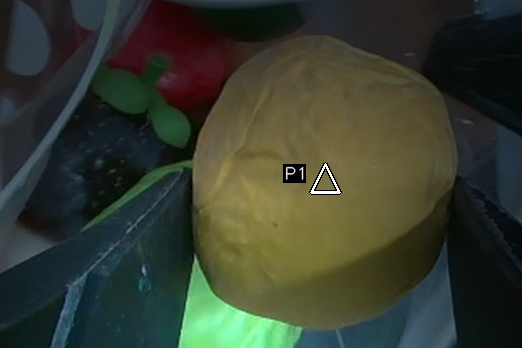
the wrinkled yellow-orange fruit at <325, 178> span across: 50 mm.
